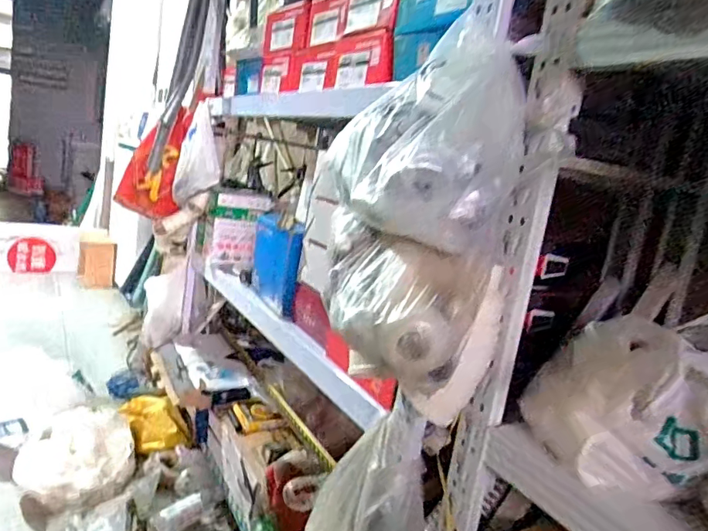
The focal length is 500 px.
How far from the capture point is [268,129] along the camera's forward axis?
2276 mm

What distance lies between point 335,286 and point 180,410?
3.676ft

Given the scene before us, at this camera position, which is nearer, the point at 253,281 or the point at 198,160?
the point at 253,281

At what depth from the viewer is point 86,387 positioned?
165.7cm

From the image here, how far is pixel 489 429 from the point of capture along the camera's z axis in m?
0.658

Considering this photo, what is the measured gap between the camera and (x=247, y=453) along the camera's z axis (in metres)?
1.248

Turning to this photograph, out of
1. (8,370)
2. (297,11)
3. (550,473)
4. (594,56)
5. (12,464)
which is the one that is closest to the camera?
(594,56)

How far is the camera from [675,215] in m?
0.777

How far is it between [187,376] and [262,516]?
51.3cm

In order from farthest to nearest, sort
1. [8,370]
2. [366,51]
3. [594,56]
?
[8,370]
[366,51]
[594,56]

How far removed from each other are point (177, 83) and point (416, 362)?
4.086ft

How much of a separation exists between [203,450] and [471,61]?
1325mm

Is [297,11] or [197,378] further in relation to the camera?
[197,378]

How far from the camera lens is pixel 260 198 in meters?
1.529

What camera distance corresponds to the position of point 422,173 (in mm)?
471

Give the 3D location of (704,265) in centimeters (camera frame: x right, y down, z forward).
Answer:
(48.8, -0.1, 72.6)

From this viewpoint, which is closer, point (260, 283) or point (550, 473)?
point (550, 473)

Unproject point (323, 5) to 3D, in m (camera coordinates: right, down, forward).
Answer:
(-0.062, -0.524, 0.996)

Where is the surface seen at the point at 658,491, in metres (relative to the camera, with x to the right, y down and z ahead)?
(0.310, 0.230, 0.534)

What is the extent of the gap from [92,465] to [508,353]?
45.14 inches

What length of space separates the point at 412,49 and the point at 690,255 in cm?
50.3

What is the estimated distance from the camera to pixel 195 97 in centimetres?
156.4

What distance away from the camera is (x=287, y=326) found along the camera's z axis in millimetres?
1103
